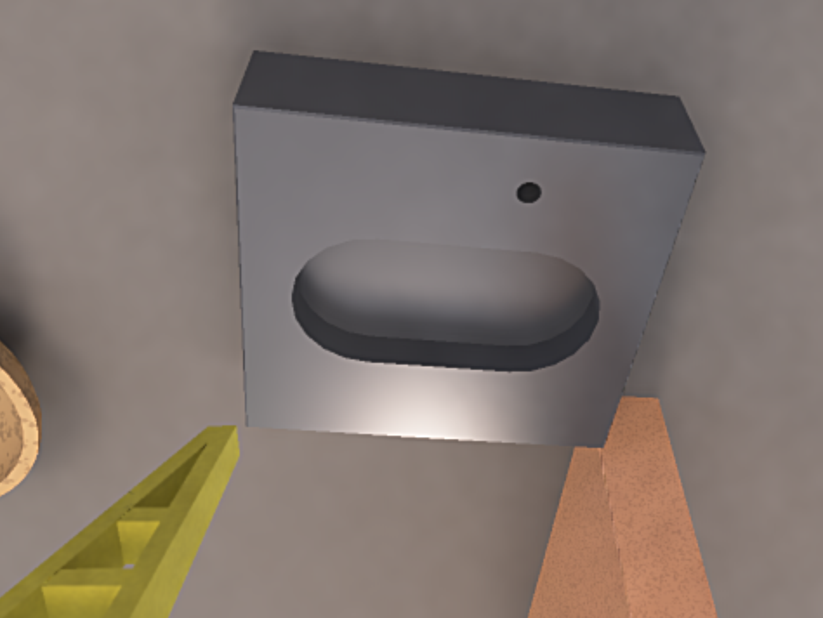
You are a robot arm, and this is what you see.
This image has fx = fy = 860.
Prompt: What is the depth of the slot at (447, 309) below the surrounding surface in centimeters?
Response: around 0.9 cm

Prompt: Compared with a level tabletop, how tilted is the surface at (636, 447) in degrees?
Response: around 90 deg

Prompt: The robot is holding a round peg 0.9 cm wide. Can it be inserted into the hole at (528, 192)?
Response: nope

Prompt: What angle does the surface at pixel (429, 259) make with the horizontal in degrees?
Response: around 0 deg

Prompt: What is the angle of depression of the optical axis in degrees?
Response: around 48 deg

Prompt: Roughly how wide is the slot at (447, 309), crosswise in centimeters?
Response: around 3.7 cm

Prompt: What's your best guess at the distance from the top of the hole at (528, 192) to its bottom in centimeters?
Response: around 0.7 cm

